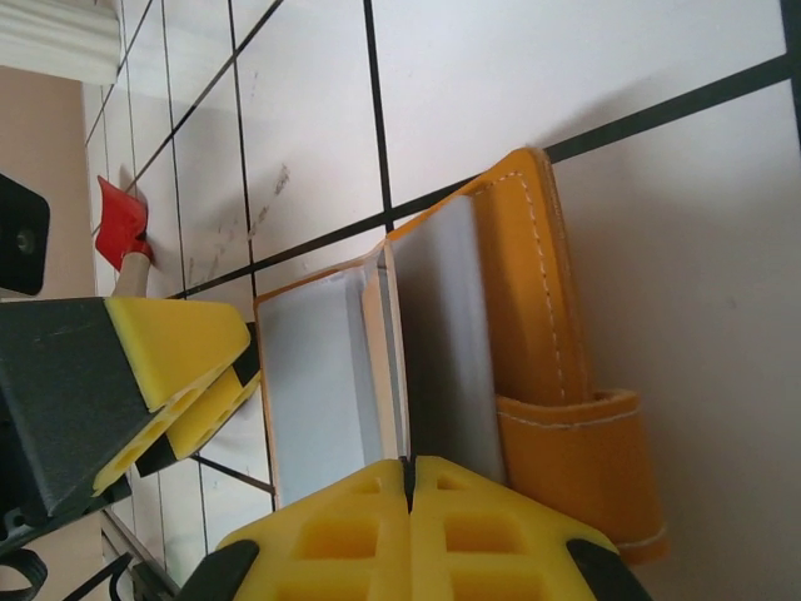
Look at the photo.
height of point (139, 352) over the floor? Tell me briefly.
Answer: It's 2.5 in up.
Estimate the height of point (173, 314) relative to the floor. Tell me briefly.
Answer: Its height is 2.0 in.
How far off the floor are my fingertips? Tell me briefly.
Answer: I'd estimate 1.4 in.
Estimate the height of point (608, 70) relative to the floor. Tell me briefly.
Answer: It's 0.0 in up.
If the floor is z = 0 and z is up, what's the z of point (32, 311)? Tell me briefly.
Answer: Its height is 3.3 in.
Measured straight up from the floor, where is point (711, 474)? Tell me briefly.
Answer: Its height is 0.0 in.
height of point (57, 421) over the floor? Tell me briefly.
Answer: It's 3.2 in up.
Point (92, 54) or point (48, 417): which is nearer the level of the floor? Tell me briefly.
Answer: It's point (92, 54).
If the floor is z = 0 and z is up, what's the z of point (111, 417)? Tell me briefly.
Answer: Its height is 2.8 in.
